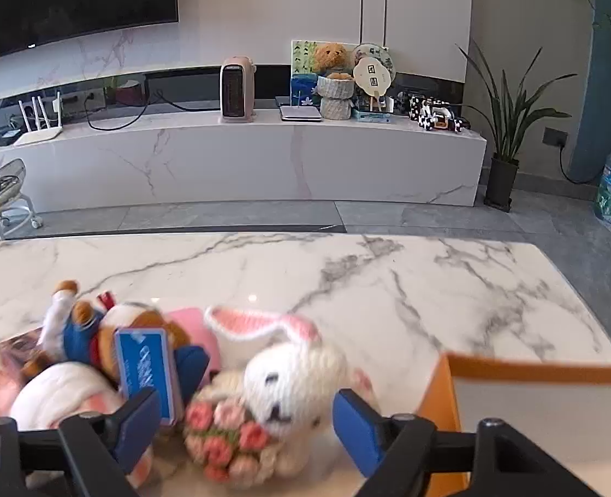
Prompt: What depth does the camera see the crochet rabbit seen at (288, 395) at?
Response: 20.0 cm.

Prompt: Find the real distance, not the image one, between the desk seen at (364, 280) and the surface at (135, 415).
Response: 36.2 cm.

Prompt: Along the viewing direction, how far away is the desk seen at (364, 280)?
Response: 44.4 cm.

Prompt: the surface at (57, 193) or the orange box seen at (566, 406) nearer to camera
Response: The orange box seen at (566, 406).

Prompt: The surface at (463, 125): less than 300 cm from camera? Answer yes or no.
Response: Yes.

